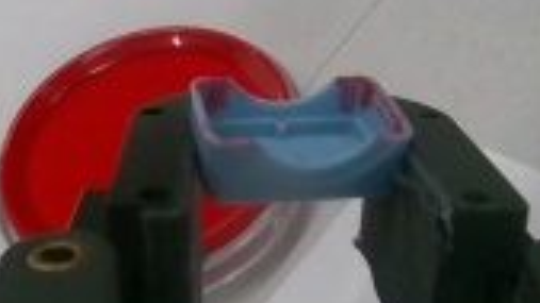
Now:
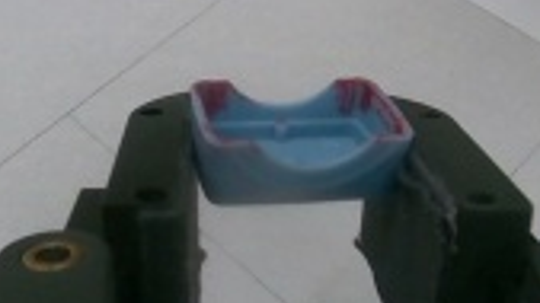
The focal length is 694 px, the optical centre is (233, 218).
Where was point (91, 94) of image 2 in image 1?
out of view
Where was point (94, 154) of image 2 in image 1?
out of view
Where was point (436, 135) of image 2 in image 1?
on the gripper
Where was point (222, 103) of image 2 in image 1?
on the gripper
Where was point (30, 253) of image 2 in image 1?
on the gripper
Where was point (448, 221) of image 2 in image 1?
on the gripper
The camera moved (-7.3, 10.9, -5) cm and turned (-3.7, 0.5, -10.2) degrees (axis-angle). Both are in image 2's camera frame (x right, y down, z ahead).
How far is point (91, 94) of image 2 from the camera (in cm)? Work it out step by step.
Match in image 1: out of view, so can't triangulate
Depth by eye ≈ 17.7 cm
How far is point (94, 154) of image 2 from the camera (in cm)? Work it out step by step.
Match in image 1: out of view, so can't triangulate
Depth by eye ≈ 16.6 cm
